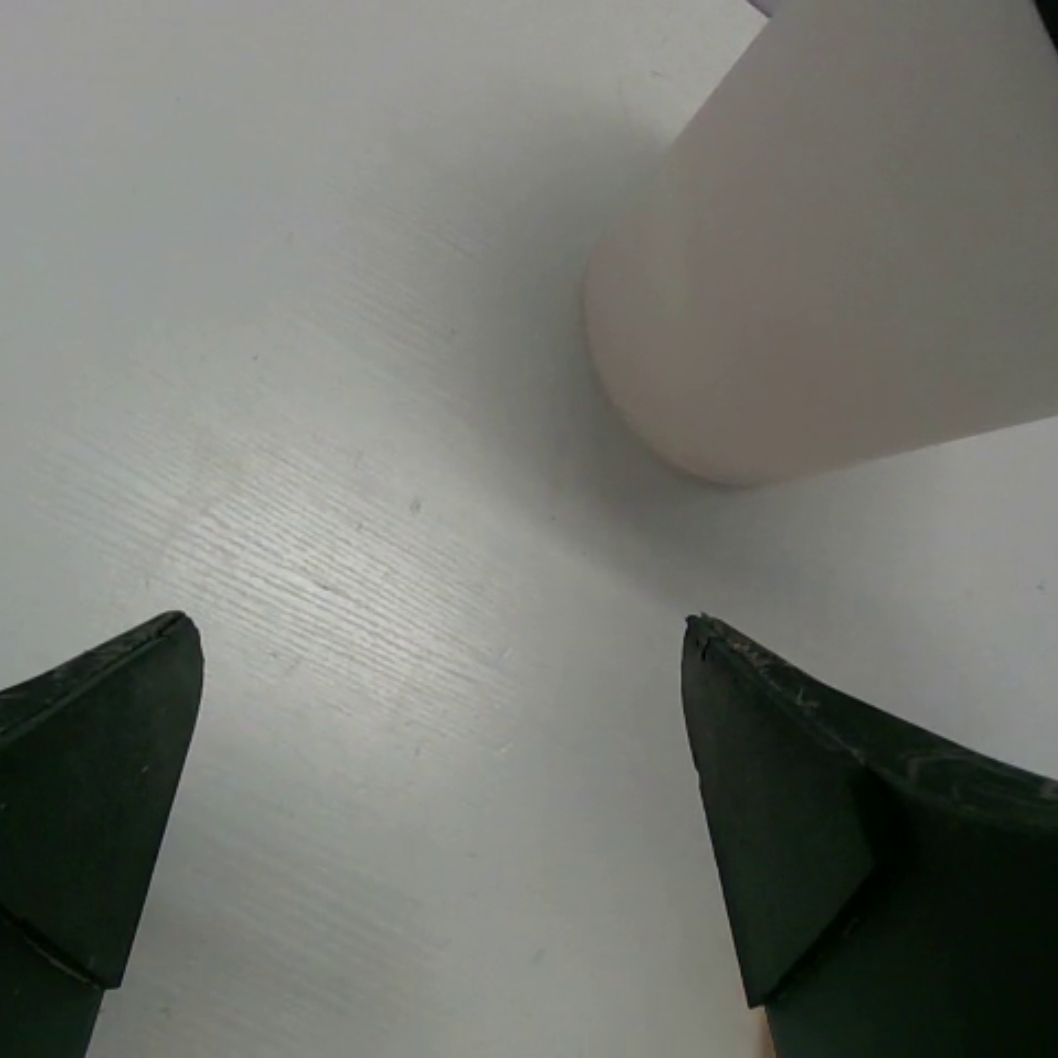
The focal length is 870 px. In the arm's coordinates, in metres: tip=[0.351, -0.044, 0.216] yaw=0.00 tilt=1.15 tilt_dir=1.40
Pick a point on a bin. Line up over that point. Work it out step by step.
Bin: pixel (904, 245)
Going straight down, the gripper lands at: (265, 695)
Offset right in the picture ≈ 0.135 m
Offset up in the picture ≈ 0.112 m
Picture right, in the arm's axes = (cos(yaw), sin(yaw)) = (cos(0.00), sin(0.00)) = (1.000, 0.000)
Picture up, in the arm's axes = (-sin(yaw), cos(yaw)) = (0.000, 1.000)
Move = offset right · picture right + offset up · picture up = 0.135 · (1.000, 0.000) + 0.112 · (0.000, 1.000) = (0.135, 0.112) m
Target = tip + move = (0.351, -0.044) + (0.135, 0.112) = (0.486, 0.068) m
Distance to move = √(0.135² + 0.112²) = 0.175 m
Lined up before the move (within 0.02 m)? 0.175 ≥ 0.02, so no
